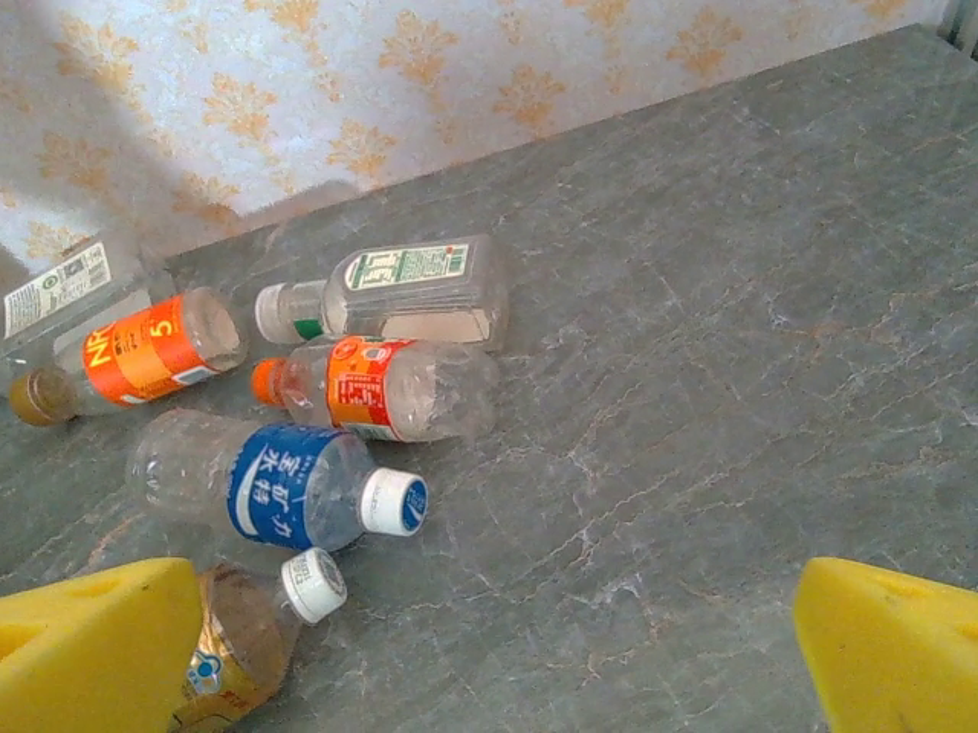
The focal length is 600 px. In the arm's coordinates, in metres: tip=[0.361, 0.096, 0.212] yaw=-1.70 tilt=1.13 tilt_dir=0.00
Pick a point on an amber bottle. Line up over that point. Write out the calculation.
Amber bottle: pixel (254, 642)
Spot straight below the gripper: (624, 731)
Error right in the picture ≈ -0.148 m
Error up in the picture ≈ 0.031 m
Picture right, in the arm's axes = (cos(yaw), sin(yaw)) = (cos(-1.70), sin(-1.70)) = (-0.129, -0.992)
Picture up, in the arm's axes = (-sin(yaw), cos(yaw)) = (0.992, -0.129)
Move = error right * picture right + error up * picture up = -0.148 * (-0.129, -0.992) + 0.031 * (0.992, -0.129) = (0.050, 0.143) m
Goal = tip + move = (0.361, 0.096) + (0.050, 0.143) = (0.411, 0.239) m
Length of the move = sqrt(0.050^2 + 0.143^2) = 0.151 m
Lined up already (within 0.02 m)? 0.151 >= 0.02, so no
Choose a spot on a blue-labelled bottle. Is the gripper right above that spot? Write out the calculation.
Blue-labelled bottle: pixel (283, 486)
Spot straight below the gripper: (624, 731)
Error right in the picture ≈ -0.141 m
Error up in the picture ≈ 0.096 m
Picture right, in the arm's axes = (cos(yaw), sin(yaw)) = (cos(-1.70), sin(-1.70)) = (-0.129, -0.992)
Picture up, in the arm's axes = (-sin(yaw), cos(yaw)) = (0.992, -0.129)
Move = error right * picture right + error up * picture up = -0.141 * (-0.129, -0.992) + 0.096 * (0.992, -0.129) = (0.113, 0.127) m
Goal = tip + move = (0.361, 0.096) + (0.113, 0.127) = (0.474, 0.223) m
Length of the move = sqrt(0.113^2 + 0.127^2) = 0.170 m
Lined up (within 0.02 m)? 0.170 >= 0.02, so no
